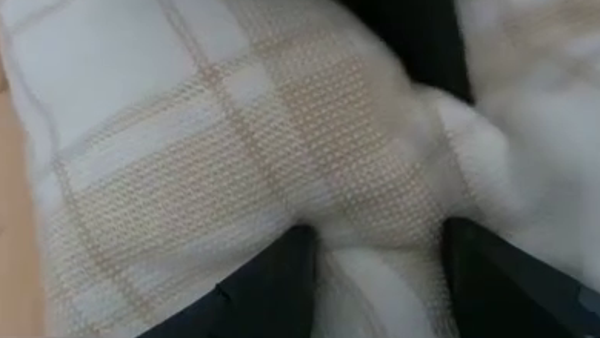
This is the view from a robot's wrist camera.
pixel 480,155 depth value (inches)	4
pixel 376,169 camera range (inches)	4
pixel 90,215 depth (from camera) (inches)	4
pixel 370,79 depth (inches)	4
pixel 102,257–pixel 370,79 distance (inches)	3
